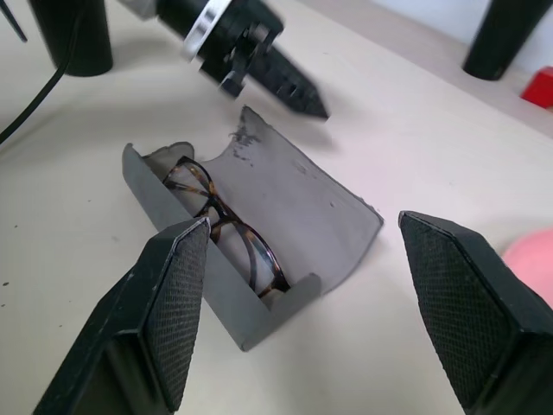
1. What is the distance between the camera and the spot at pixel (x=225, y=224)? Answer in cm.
22.7
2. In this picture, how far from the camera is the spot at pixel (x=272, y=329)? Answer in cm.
18.1
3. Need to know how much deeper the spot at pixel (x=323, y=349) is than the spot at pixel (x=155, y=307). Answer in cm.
11.8
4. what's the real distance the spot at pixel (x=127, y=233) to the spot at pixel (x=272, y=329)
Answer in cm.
11.5
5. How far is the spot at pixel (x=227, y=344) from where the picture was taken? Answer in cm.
17.8
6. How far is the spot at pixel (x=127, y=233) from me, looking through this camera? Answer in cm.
22.4
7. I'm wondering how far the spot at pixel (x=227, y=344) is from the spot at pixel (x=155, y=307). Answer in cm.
12.7
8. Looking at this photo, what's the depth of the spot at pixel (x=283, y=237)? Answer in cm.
23.4
